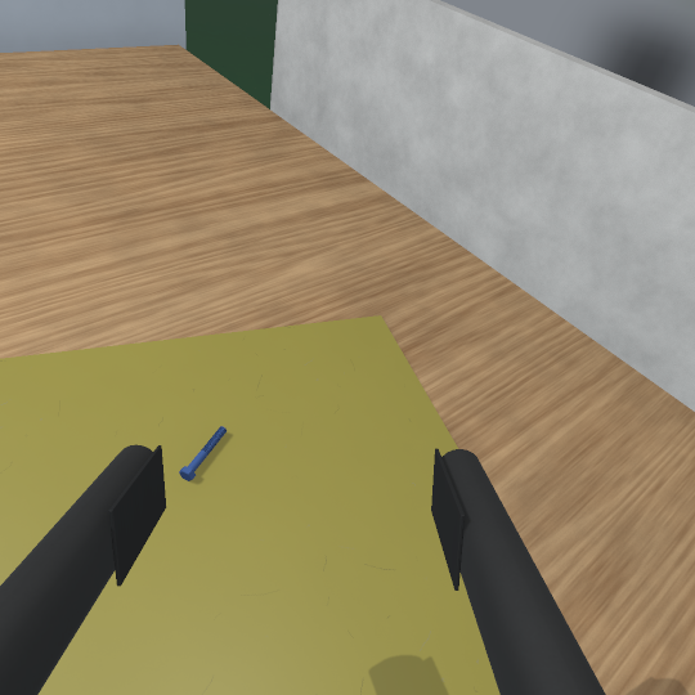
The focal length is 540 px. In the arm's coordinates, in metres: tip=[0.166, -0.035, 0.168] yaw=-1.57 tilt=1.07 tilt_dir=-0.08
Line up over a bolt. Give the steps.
Bolt: at (202, 454)
Going straight down, the gripper lands at: (269, 622)
Error right in the image ~ -0.047 m
Error up in the image ~ 0.083 m
Image right, in the arm's axes = (cos(yaw), sin(yaw)) = (cos(-1.57), sin(-1.57)) = (0.001, -1.000)
Image up, in the arm's axes = (-sin(yaw), cos(yaw)) = (1.000, 0.001)
Move = error right * image right + error up * image up = -0.047 * (0.001, -1.000) + 0.083 * (1.000, 0.001) = (0.083, 0.047) m
Target = tip + move = (0.166, -0.035) + (0.083, 0.047) = (0.249, 0.012) m
Length of the move = sqrt(0.083**2 + 0.047**2) = 0.095 m
Lined up to begin with (within 0.02 m)? 0.095 >= 0.02, so no
